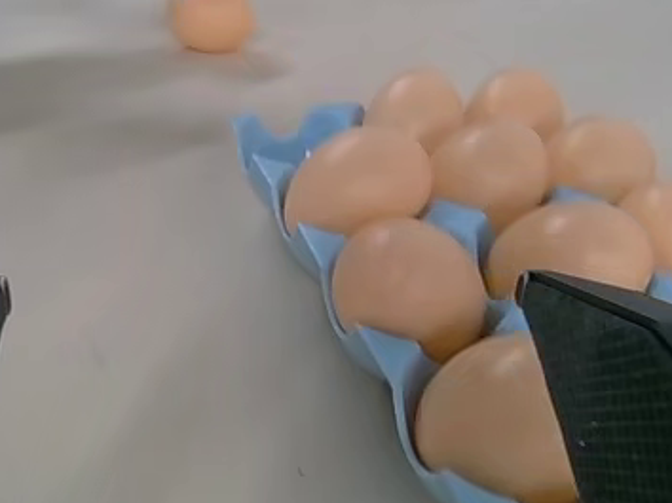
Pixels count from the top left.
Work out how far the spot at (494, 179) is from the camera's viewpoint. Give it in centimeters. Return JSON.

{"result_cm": 27.9}

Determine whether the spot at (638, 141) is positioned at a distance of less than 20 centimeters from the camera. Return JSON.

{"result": false}

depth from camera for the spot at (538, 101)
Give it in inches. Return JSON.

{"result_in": 13.2}

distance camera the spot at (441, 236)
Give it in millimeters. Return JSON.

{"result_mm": 228}

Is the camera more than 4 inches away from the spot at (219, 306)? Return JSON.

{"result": true}

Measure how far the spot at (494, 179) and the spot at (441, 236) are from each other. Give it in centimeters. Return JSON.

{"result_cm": 6.1}

